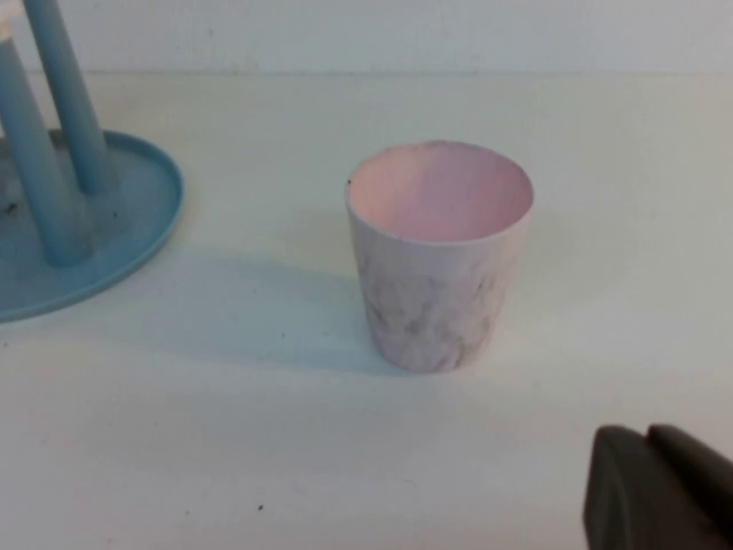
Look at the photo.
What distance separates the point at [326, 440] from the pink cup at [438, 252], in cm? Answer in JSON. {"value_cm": 10.2}
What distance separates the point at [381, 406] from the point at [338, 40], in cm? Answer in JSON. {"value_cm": 35.5}
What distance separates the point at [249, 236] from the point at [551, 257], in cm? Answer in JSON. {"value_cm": 18.1}
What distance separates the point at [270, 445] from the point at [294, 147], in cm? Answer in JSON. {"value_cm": 25.5}
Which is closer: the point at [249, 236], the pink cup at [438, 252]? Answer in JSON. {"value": "pink cup at [438, 252]"}
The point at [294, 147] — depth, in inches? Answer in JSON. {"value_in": 19.6}
